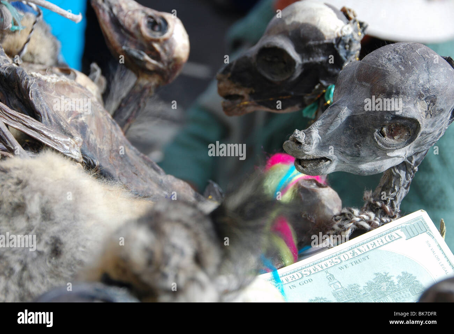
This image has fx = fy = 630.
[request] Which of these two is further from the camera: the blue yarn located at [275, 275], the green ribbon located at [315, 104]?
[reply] The green ribbon.
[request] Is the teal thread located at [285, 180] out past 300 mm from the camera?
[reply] Yes.
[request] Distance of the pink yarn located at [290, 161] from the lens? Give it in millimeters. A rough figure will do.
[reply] 388 mm.
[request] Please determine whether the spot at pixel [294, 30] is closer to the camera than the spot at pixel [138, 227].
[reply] No.
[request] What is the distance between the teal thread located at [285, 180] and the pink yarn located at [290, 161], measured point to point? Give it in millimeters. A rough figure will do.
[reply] 18 mm.
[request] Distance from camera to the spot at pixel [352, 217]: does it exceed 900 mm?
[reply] No.
